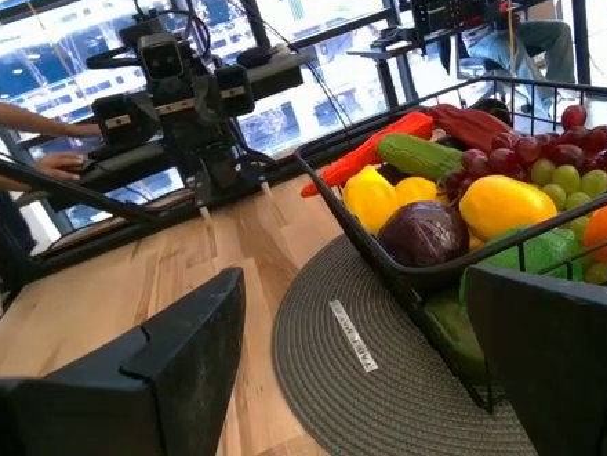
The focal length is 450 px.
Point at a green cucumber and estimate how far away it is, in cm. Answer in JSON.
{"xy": [425, 159], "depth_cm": 40.4}
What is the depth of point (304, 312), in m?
0.415
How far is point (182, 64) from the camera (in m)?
0.558
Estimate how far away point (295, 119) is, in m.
3.472
